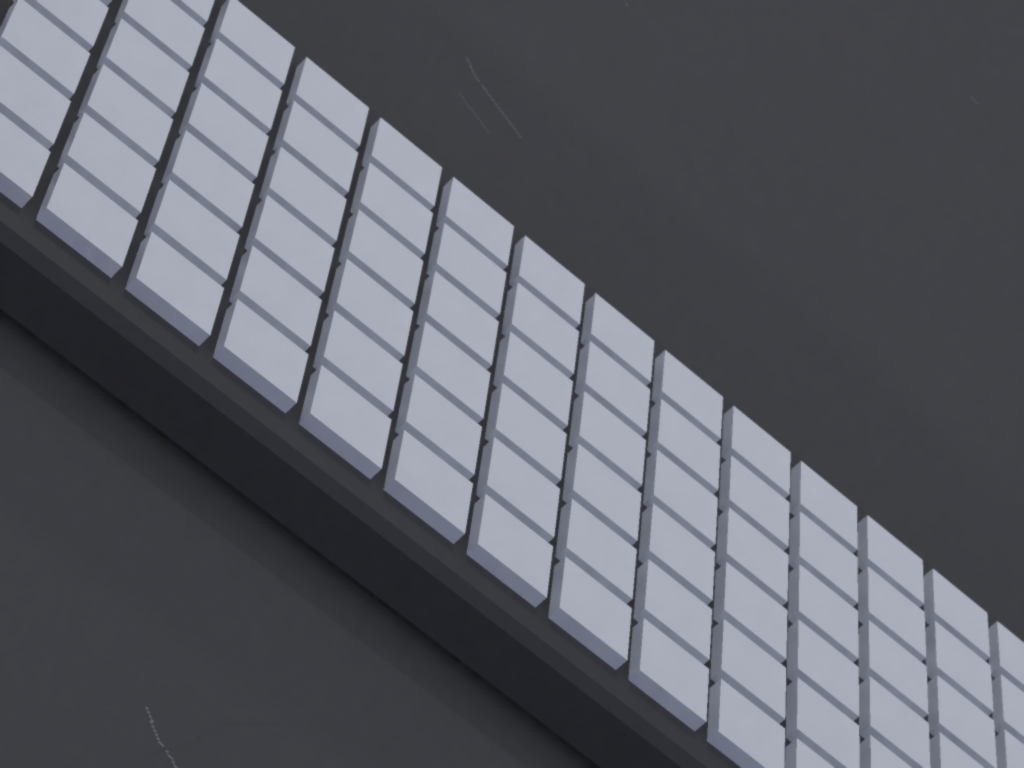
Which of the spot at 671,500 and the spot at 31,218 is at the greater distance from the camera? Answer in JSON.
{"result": "spot at 671,500"}
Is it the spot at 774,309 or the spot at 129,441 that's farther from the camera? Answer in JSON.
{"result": "spot at 774,309"}
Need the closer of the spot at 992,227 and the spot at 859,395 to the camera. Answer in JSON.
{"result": "spot at 859,395"}
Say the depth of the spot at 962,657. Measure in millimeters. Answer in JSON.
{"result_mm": 731}
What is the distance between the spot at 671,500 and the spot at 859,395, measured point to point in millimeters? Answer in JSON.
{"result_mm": 155}
